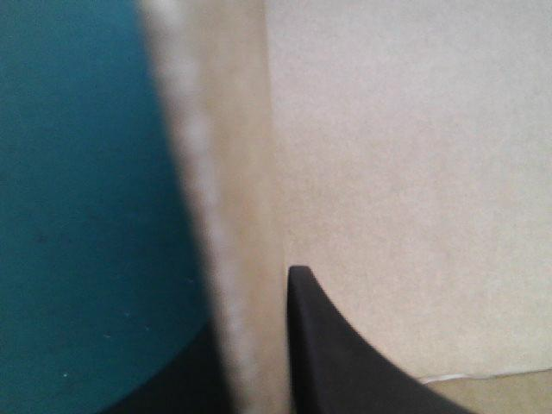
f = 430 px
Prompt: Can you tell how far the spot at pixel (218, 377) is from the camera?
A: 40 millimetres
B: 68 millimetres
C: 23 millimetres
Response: B

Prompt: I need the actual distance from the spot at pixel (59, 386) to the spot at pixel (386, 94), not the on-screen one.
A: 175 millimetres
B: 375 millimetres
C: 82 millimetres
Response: A

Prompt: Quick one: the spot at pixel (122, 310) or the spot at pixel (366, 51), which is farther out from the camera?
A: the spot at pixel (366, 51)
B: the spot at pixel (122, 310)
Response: B

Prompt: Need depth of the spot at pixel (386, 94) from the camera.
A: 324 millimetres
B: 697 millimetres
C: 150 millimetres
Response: C

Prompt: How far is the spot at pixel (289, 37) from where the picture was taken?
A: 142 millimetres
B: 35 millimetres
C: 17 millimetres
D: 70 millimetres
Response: A

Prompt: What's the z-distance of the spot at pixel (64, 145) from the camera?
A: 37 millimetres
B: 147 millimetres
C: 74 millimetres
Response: B

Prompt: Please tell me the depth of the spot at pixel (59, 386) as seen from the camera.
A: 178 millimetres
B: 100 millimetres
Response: A

